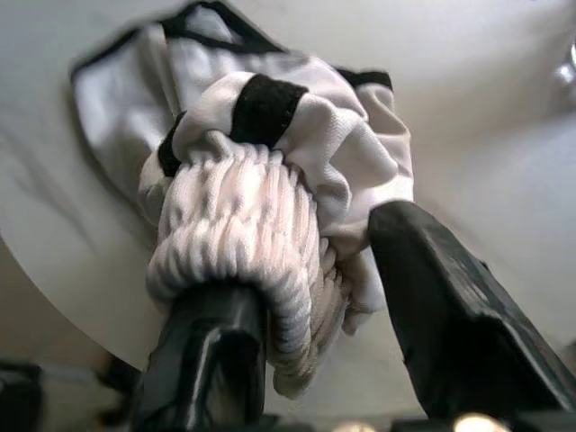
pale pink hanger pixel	can't see any pale pink hanger
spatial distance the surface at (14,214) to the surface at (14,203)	9 mm
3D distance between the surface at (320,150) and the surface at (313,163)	4 mm
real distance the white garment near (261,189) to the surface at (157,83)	242 mm
